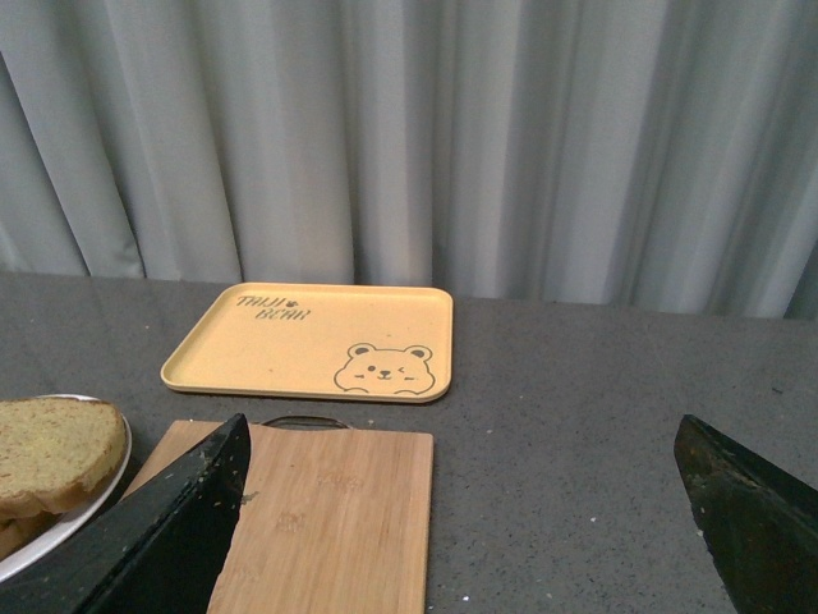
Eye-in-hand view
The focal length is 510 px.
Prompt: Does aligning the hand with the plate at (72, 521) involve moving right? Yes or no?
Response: No.

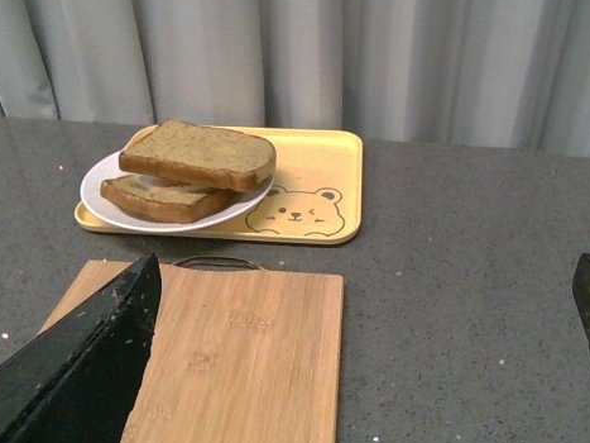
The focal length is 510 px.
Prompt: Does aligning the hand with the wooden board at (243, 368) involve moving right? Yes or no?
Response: No.

